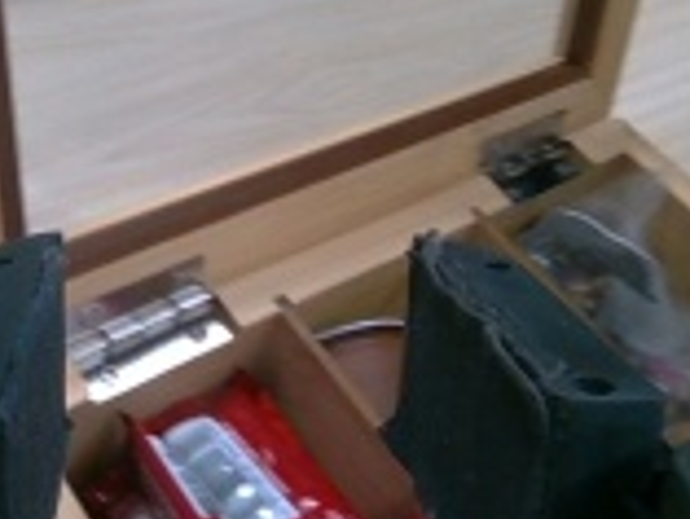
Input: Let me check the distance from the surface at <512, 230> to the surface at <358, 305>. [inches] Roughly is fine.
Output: 2 in.
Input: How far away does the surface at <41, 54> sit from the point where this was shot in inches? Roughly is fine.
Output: 7 in.
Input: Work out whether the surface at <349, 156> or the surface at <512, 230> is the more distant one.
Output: The surface at <512, 230>.
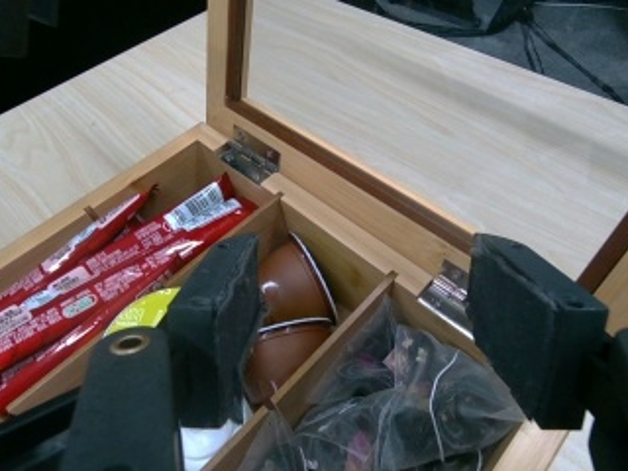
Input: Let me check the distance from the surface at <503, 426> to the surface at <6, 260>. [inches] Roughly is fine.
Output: 9 in.
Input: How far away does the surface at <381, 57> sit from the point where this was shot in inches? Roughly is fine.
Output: 16 in.
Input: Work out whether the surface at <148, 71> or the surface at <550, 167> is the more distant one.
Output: The surface at <148, 71>.
